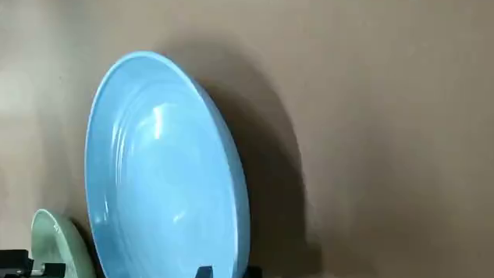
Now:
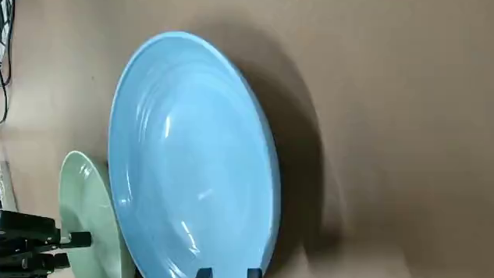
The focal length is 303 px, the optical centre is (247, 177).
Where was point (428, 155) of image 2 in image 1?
[320, 186]
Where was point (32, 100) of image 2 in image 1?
[5, 92]
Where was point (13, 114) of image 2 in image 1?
out of view
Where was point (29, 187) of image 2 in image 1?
[2, 179]
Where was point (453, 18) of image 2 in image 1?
[337, 71]
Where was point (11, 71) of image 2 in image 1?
out of view
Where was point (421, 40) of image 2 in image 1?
[316, 86]
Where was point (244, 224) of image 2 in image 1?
[181, 233]
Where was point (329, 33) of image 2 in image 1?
[250, 68]
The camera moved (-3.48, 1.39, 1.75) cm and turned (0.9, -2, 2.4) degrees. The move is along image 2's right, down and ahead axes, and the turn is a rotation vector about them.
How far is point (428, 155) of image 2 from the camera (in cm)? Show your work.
Match in image 1: (320, 186)
Lens distortion: small
Without the rotation = (320, 186) rotated by (-0.9, 2, -2.4) degrees = (332, 188)
Parallax in x = 332 − 428 = -96 px
Pixels from centre = 332 − 247 = 85 px
Depth = (focal length × move right − pixels from centre × move ahead) ÷ parallax = (303 × (-3.48) − 85 × 1.75) ÷ (-96) = (-1054.44 − 148.75) ÷ (-96) = -1203.19 ÷ (-96) = 12.5 cm
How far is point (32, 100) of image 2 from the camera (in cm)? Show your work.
Match in image 1: (5, 92)
Lens distortion: small
Without the rotation = (5, 92) rotated by (-0.9, 2, -2.4) degrees = (20, 109)
Parallax in x = 20 − 32 = -12 px
Pixels from centre = 20 − 247 = -227 px
Depth = (focal length × move right − pixels from centre × move ahead) ÷ parallax = (303 × (-3.48) − (-227) × 1.75) ÷ (-12) = (-1054.44 − (-397.25)) ÷ (-12) = -657.19 ÷ (-12) = 54.8 cm
